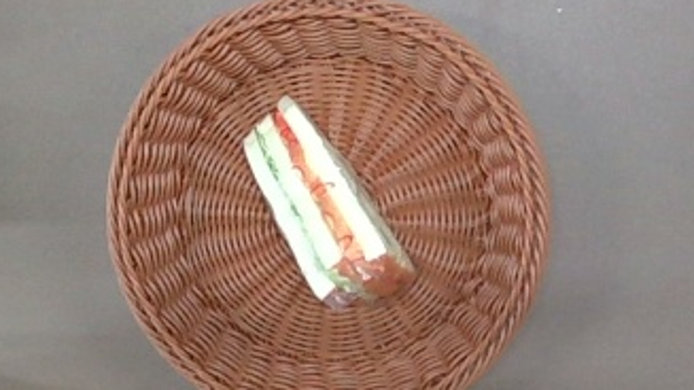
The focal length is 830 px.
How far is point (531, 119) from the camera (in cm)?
58.2
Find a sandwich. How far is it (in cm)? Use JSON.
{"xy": [349, 257], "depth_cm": 47.7}
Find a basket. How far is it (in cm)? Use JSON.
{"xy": [395, 90], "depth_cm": 56.8}
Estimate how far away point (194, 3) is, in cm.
56.8
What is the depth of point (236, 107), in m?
0.571
